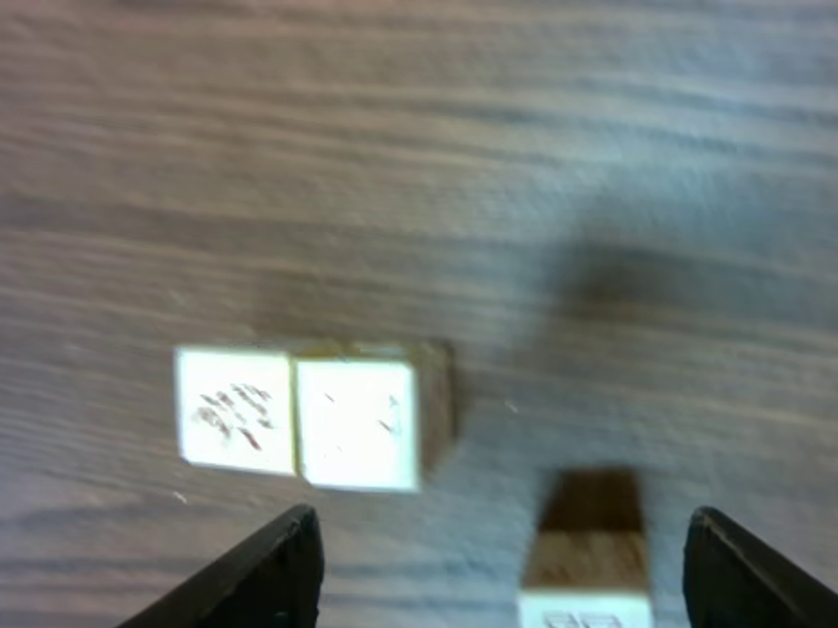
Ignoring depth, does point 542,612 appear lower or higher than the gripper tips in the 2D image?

lower

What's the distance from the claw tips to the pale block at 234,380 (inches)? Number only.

3.2

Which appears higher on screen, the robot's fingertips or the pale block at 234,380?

the pale block at 234,380

